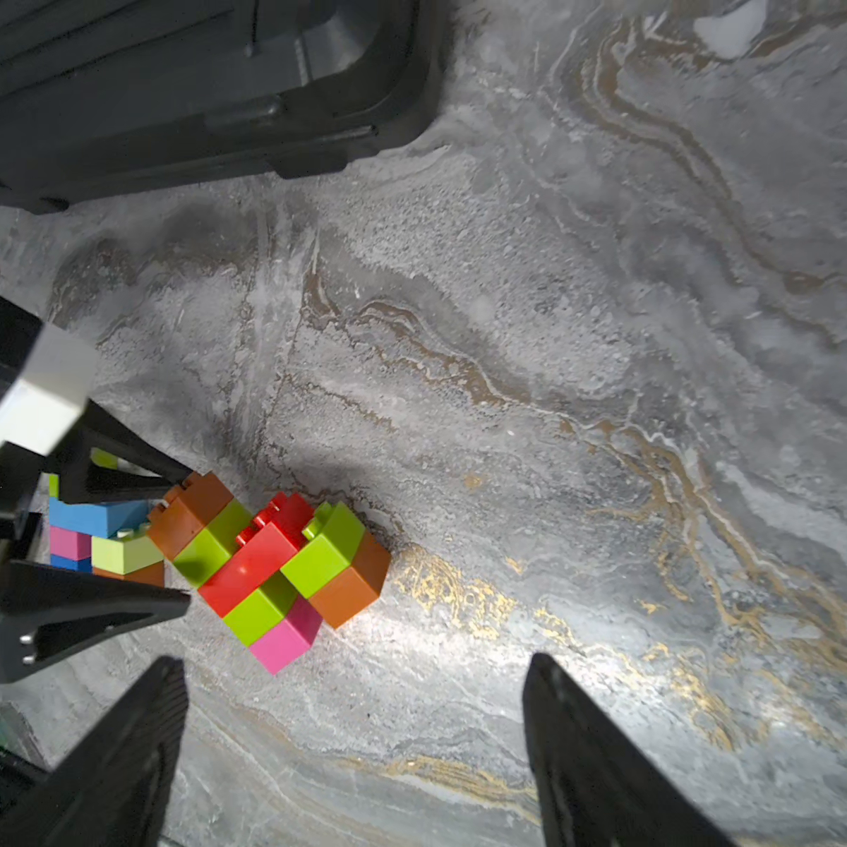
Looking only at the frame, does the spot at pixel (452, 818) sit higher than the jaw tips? No.
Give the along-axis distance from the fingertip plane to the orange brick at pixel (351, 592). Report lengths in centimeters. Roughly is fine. ~10 cm.
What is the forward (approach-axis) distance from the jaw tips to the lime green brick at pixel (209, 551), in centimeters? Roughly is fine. ~12 cm.
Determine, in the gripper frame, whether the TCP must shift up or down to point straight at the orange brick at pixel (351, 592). Down.
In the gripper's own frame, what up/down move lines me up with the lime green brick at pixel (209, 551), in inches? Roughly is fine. Down: 3 in.
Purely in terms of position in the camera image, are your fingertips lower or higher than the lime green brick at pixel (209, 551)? Lower.
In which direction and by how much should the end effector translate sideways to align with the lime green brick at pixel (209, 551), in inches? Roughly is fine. Left: 3 in.
